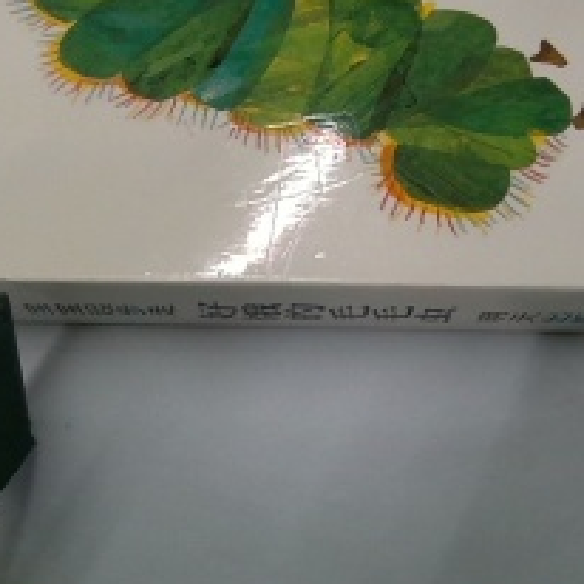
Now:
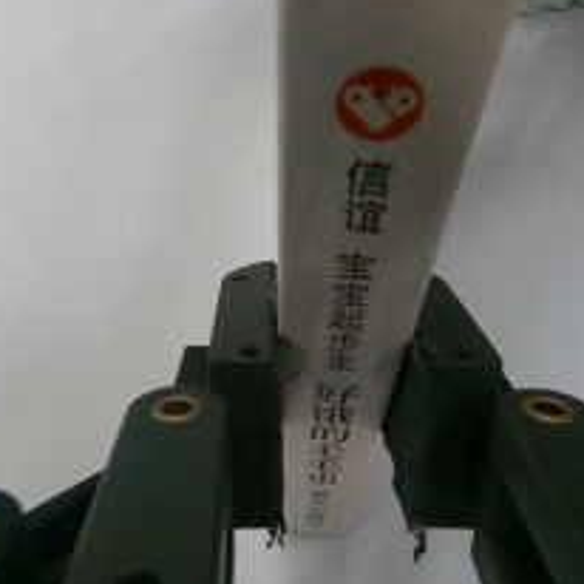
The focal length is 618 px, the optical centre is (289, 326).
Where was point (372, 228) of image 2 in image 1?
moved
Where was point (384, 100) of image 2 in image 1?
moved
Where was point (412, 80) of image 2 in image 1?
moved
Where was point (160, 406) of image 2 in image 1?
on the gripper
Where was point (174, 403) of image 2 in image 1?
on the gripper
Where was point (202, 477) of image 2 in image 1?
on the gripper
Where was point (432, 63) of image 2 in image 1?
moved
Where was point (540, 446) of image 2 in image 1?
on the gripper
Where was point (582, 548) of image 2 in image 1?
on the gripper
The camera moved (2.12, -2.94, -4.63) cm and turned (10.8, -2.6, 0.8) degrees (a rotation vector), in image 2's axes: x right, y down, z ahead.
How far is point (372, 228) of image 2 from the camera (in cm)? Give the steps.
Match in image 1: it moved, so can't triangulate
Depth by eye: about 7.2 cm
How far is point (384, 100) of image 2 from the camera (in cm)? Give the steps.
Match in image 1: it moved, so can't triangulate
Depth by eye: about 6.0 cm
